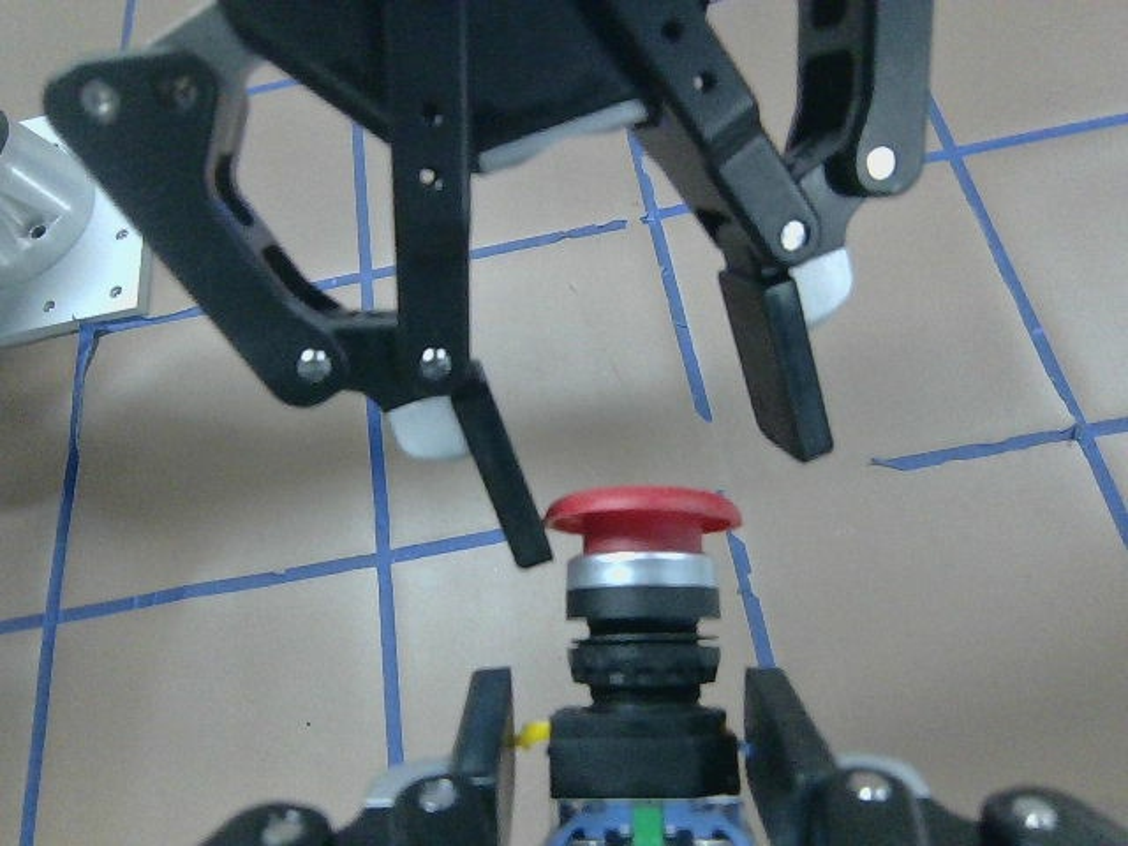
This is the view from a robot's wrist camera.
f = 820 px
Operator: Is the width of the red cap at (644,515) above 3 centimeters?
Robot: no
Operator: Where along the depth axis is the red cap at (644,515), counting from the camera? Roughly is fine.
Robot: about 0.15 meters
